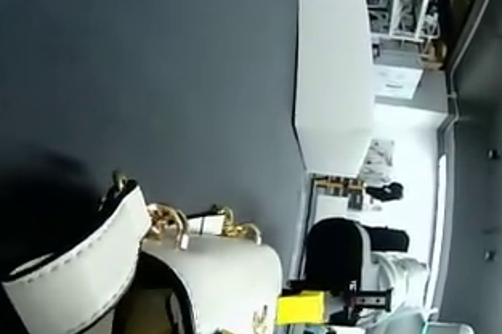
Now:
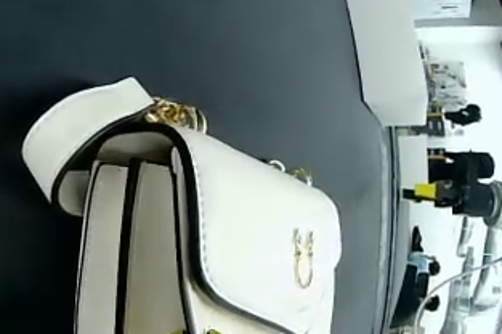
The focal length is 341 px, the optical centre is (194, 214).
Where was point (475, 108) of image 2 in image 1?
[398, 186]
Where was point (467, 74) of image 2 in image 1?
[395, 154]
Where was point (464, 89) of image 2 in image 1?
[390, 167]
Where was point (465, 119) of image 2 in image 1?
[386, 196]
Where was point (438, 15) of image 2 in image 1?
[380, 92]
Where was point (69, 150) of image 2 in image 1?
moved
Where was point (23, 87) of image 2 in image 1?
moved
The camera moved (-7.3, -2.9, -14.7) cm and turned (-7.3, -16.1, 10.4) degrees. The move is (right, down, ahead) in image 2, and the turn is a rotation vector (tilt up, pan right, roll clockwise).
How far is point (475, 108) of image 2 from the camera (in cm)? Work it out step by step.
In image 1: (398, 186)
Lens distortion: too large to triangulate
Depth: about 367.8 cm
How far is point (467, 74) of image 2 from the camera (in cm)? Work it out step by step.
In image 1: (395, 154)
Lens distortion: too large to triangulate
Depth: about 380.9 cm
